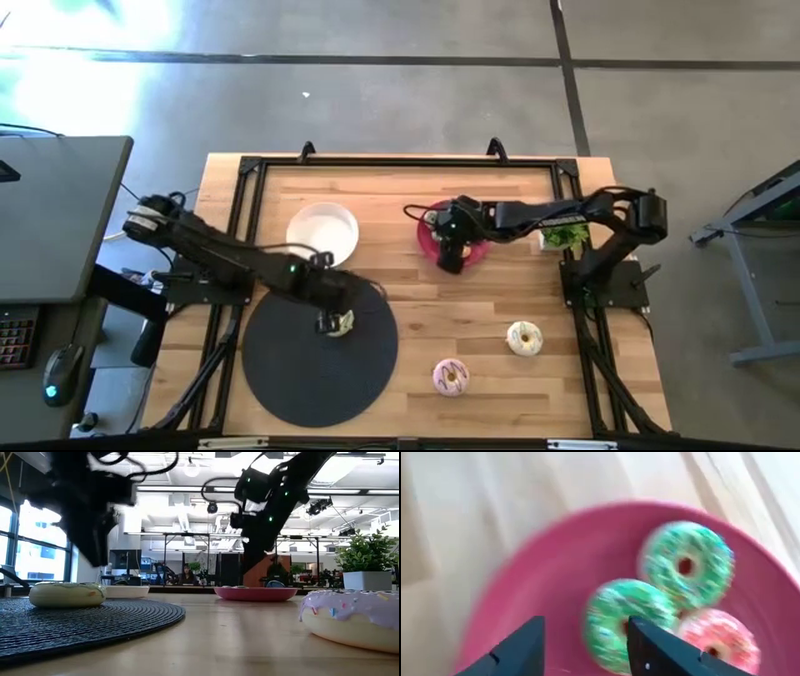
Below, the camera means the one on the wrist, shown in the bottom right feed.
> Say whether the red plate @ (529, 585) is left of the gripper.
yes
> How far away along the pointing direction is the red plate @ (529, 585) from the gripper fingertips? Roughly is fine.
6 centimetres
